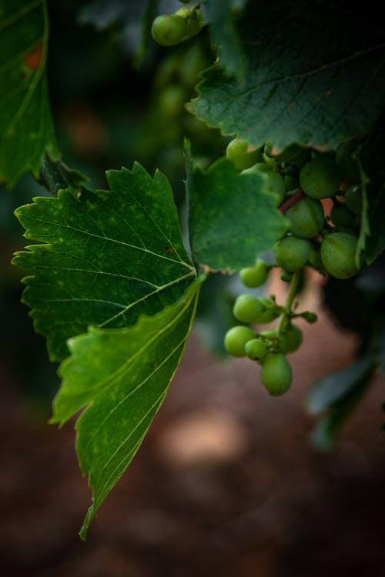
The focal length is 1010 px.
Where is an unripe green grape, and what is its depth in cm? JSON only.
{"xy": [339, 255], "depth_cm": 28.2}
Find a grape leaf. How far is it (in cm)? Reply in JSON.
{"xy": [121, 390], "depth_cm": 27.8}
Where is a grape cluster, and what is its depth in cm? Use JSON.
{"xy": [296, 247], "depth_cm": 29.0}
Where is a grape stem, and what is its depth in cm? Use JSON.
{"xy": [289, 302], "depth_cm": 31.4}
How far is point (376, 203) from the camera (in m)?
0.28
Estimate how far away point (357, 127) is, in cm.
27.4
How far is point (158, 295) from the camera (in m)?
0.30
